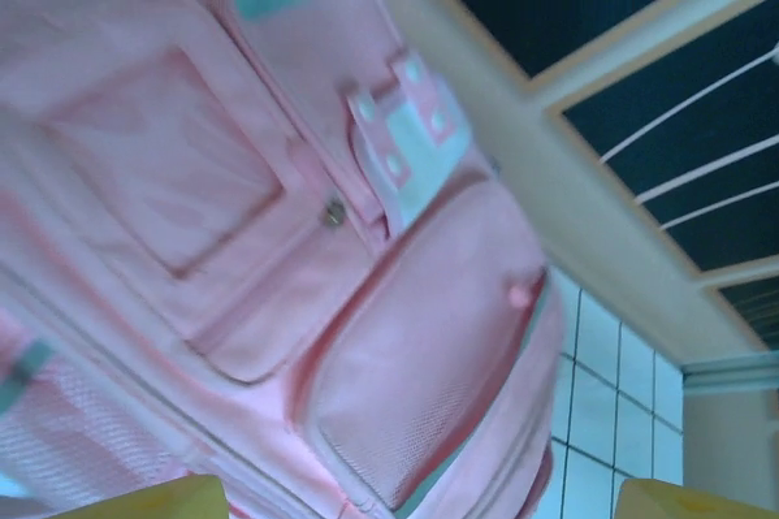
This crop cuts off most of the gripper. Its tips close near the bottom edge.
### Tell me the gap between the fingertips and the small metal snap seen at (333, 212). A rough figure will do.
8in

